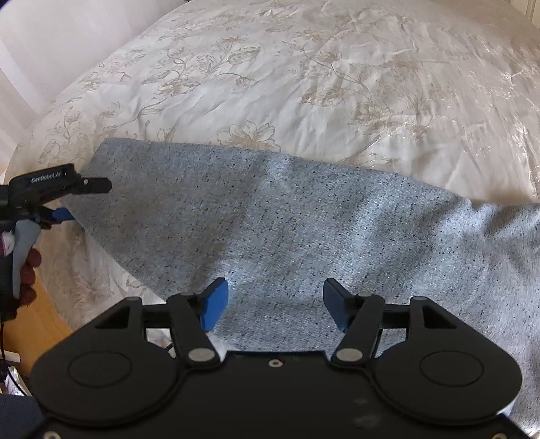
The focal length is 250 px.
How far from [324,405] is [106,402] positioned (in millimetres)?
46

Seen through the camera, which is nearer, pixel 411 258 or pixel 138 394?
pixel 138 394

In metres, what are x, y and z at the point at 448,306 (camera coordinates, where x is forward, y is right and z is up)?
(0.149, 0.134, -0.063)

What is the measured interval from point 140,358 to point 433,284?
190 mm

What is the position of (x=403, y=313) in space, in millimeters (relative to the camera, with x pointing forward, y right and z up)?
(79, 48, -33)

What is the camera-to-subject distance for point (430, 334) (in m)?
0.057

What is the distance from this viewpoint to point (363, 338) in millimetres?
62

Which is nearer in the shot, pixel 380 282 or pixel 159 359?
pixel 159 359

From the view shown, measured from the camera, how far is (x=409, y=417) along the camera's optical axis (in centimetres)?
3.3

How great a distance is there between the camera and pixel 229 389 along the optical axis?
1.78 inches

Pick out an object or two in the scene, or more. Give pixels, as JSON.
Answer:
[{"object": "pants", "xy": [270, 209]}, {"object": "bedspread", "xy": [304, 68]}]

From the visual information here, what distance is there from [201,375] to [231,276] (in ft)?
0.475

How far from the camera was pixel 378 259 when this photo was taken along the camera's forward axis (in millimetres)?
177

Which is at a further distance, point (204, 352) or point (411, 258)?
point (411, 258)

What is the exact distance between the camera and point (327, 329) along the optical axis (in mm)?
166

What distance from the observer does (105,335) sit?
0.055 metres

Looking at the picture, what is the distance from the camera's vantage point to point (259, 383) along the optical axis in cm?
4.8

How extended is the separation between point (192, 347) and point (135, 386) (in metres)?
0.021
